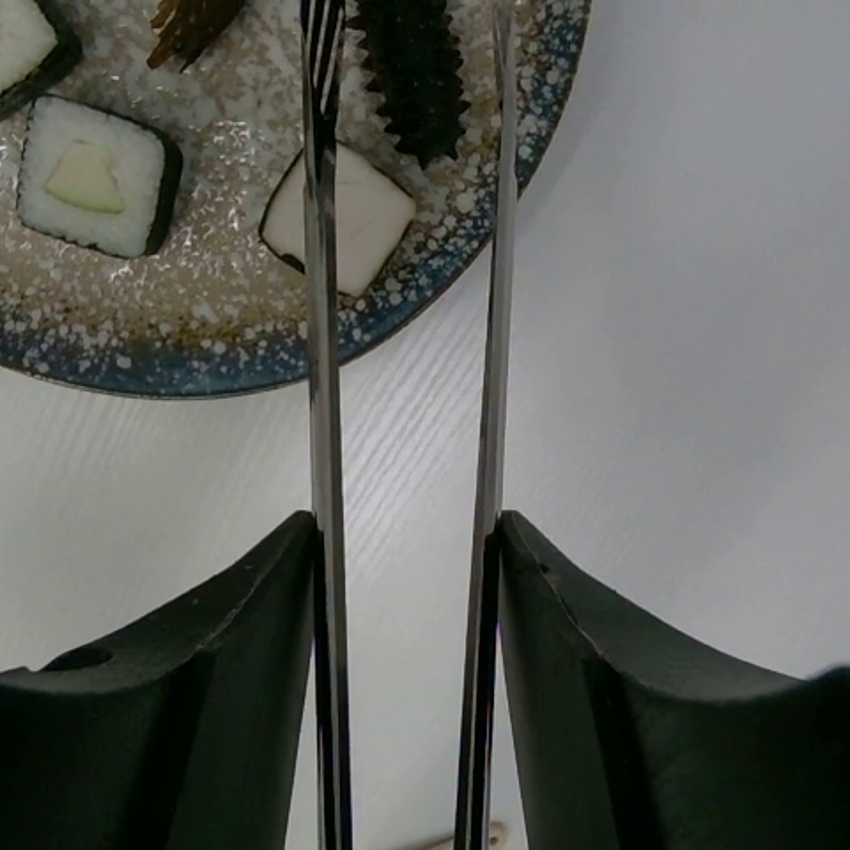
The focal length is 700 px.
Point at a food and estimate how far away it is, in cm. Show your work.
Pixel: (98, 181)
Edges: (76, 244), (117, 115)
Size in the image = sqrt((117 - 76)^2 + (244 - 115)^2) = 135 px
Physical size: about 4.1 cm
Distance from the camera = focal length * physical size / size in the image = 700 * 4.1 / 135 = 21.3 cm
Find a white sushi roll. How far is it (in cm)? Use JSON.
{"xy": [374, 208], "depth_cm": 22.0}
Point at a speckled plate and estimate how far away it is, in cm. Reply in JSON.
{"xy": [197, 319], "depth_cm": 24.7}
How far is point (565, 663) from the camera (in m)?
0.08
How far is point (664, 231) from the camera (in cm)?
26.1
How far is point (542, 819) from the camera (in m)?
0.09
